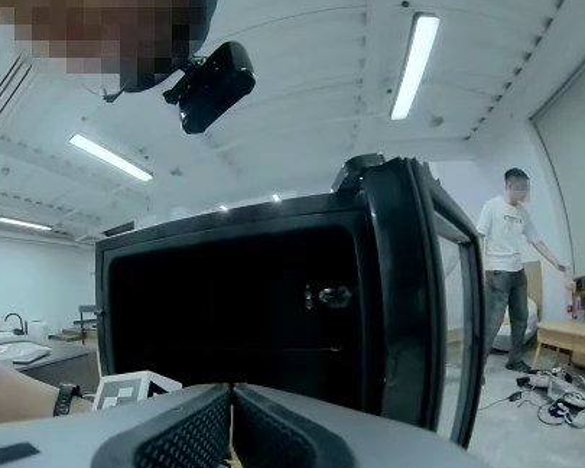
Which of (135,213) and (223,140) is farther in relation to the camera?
(135,213)

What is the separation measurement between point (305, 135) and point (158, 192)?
2.680 metres

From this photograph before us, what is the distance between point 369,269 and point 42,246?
6.339 meters

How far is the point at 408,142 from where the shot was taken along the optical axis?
10.526 ft

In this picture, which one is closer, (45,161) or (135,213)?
(45,161)

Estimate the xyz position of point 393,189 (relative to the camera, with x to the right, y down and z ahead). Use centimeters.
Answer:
(7.8, -3.5, 17.2)

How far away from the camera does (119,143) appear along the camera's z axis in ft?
7.001

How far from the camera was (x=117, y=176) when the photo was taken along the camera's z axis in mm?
2743

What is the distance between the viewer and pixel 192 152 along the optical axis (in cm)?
275.6

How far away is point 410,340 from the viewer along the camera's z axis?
0.480ft

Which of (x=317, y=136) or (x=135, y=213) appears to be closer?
(x=317, y=136)

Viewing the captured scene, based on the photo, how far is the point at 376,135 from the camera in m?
3.074

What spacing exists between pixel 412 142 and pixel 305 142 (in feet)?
5.257

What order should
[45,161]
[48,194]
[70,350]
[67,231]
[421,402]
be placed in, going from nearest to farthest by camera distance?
1. [421,402]
2. [70,350]
3. [45,161]
4. [48,194]
5. [67,231]

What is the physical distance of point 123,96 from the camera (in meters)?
1.582

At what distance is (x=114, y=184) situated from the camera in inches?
113.52

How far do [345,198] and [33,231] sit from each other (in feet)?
20.634

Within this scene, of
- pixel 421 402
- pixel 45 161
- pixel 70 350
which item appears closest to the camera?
pixel 421 402

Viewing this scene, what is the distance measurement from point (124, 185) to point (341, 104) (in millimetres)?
3330

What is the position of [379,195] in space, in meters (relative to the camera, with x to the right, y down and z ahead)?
(0.068, -0.031, 0.177)

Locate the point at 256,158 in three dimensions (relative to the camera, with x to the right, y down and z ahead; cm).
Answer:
(-50.4, -115.0, 326.1)

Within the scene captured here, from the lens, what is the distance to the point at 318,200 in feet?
0.744

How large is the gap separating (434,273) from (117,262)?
359 mm
